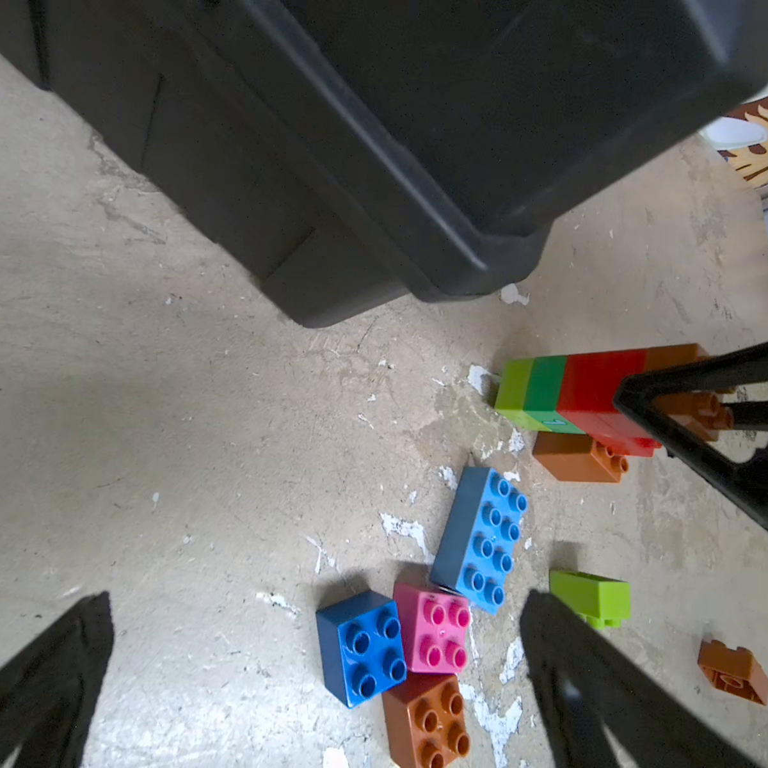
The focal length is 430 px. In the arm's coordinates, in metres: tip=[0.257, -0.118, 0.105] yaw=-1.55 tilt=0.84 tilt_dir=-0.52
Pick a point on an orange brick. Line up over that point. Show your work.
Orange brick: at (423, 705)
Going straight down, the gripper lands at: (208, 558)
Gap right in the picture ≈ 0.093 m
Gap up in the picture ≈ -0.062 m
Picture right, in the arm's axes = (cos(yaw), sin(yaw)) = (cos(-1.55), sin(-1.55)) = (0.021, -1.000)
Picture up, in the arm's axes = (-sin(yaw), cos(yaw)) = (1.000, 0.021)
Move = gap right × picture right + gap up × picture up = 0.093 × (0.021, -1.000) + (-0.062) × (1.000, 0.021) = (-0.060, -0.094) m
New position = tip + move = (0.257, -0.118) + (-0.060, -0.094) = (0.197, -0.212) m
Distance to move = √((-0.060)² + (-0.094)²) = 0.112 m
Lined up before the move (within 0.02 m)? 0.112 ≥ 0.02, so no
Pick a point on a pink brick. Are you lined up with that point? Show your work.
Pink brick: at (436, 617)
Going straight down, the gripper lands at: (208, 558)
Gap right in the picture ≈ 0.102 m
Gap up in the picture ≈ -0.030 m
Picture right, in the arm's axes = (cos(yaw), sin(yaw)) = (cos(-1.55), sin(-1.55)) = (0.021, -1.000)
Picture up, in the arm's axes = (-sin(yaw), cos(yaw)) = (1.000, 0.021)
Move = gap right × picture right + gap up × picture up = 0.102 × (0.021, -1.000) + (-0.030) × (1.000, 0.021) = (-0.028, -0.103) m
New position = tip + move = (0.257, -0.118) + (-0.028, -0.103) = (0.229, -0.221) m
Distance to move = √((-0.028)² + (-0.103)²) = 0.107 m
Lined up (within 0.02 m)? 0.107 ≥ 0.02, so no
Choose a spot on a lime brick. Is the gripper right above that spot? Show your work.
Lime brick: at (593, 596)
Going straight down, the gripper lands at: (208, 558)
Gap right in the picture ≈ 0.217 m
Gap up in the picture ≈ -0.033 m
Picture right, in the arm's axes = (cos(yaw), sin(yaw)) = (cos(-1.55), sin(-1.55)) = (0.021, -1.000)
Picture up, in the arm's axes = (-sin(yaw), cos(yaw)) = (1.000, 0.021)
Move = gap right × picture right + gap up × picture up = 0.217 × (0.021, -1.000) + (-0.033) × (1.000, 0.021) = (-0.028, -0.218) m
New position = tip + move = (0.257, -0.118) + (-0.028, -0.218) = (0.229, -0.336) m
Distance to move = √((-0.028)² + (-0.218)²) = 0.220 m
Lined up (within 0.02 m)? 0.220 ≥ 0.02, so no
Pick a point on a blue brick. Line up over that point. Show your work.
Blue brick: at (358, 625)
Going straight down, the gripper lands at: (208, 558)
Gap right in the picture ≈ 0.059 m
Gap up in the picture ≈ -0.027 m
Picture right, in the arm's axes = (cos(yaw), sin(yaw)) = (cos(-1.55), sin(-1.55)) = (0.021, -1.000)
Picture up, in the arm's axes = (-sin(yaw), cos(yaw)) = (1.000, 0.021)
Move = gap right × picture right + gap up × picture up = 0.059 × (0.021, -1.000) + (-0.027) × (1.000, 0.021) = (-0.026, -0.060) m
New position = tip + move = (0.257, -0.118) + (-0.026, -0.060) = (0.231, -0.178) m
Distance to move = √((-0.026)² + (-0.060)²) = 0.065 m
Lined up before the move (within 0.02 m)? 0.065 ≥ 0.02, so no
